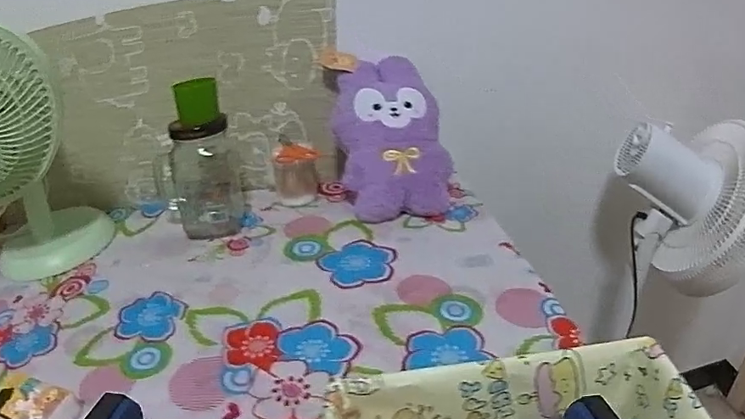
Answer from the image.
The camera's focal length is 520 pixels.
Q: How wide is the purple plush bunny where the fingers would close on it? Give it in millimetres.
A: I'd put it at 119 mm.
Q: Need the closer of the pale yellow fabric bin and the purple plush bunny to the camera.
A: It's the pale yellow fabric bin.
